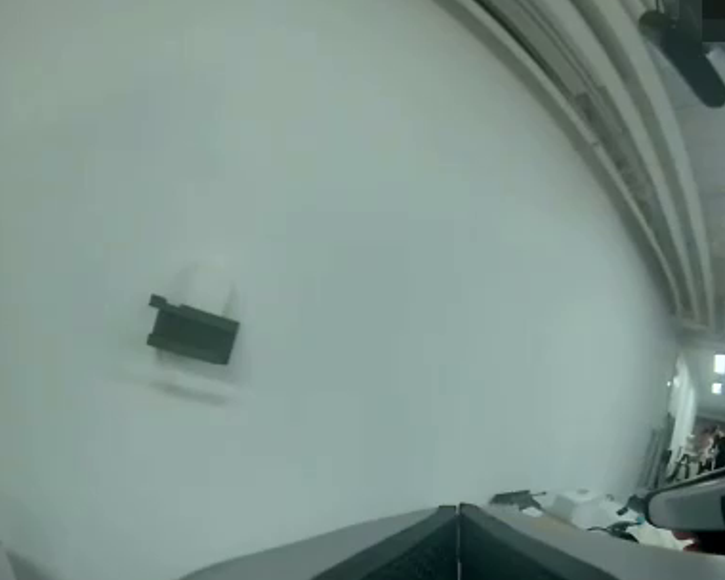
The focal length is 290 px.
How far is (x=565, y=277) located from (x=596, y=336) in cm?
48.1

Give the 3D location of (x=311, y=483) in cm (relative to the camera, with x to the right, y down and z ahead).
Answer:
(-15.5, 47.7, 64.6)

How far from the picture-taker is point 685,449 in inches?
67.66

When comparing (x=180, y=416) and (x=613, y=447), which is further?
(x=613, y=447)

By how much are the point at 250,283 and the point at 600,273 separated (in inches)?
65.99

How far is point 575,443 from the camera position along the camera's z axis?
1126 millimetres

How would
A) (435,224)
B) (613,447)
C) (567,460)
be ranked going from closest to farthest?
(435,224)
(567,460)
(613,447)

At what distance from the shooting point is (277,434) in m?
0.641

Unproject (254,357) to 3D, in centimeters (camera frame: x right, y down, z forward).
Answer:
(-24.5, 14.2, 64.9)

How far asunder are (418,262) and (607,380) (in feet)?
5.018

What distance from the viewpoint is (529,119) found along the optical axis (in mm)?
1125

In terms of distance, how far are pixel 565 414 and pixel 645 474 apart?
7.830 ft

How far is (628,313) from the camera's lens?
1.466m

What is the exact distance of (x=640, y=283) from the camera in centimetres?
160.2

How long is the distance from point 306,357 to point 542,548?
2.211 ft

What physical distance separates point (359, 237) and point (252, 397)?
462 millimetres

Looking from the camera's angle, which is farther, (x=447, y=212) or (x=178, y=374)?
(x=447, y=212)

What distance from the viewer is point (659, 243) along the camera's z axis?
4.810ft

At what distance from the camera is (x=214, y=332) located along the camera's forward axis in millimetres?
585

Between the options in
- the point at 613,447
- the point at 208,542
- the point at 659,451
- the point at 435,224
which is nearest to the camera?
the point at 208,542

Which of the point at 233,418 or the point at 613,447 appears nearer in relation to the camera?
the point at 233,418

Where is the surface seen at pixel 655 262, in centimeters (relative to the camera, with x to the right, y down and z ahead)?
(229.2, -39.2, 162.9)

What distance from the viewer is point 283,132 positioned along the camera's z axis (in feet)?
2.361
